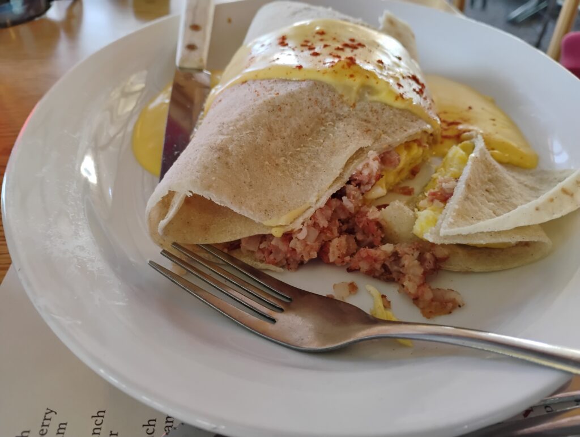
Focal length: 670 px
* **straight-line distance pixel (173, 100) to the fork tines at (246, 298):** 12 centimeters
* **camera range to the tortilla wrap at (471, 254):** 24 centimeters
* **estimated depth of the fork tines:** 22 centimeters
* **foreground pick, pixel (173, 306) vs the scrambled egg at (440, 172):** Pixel (173, 306)
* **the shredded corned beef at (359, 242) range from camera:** 25 centimeters
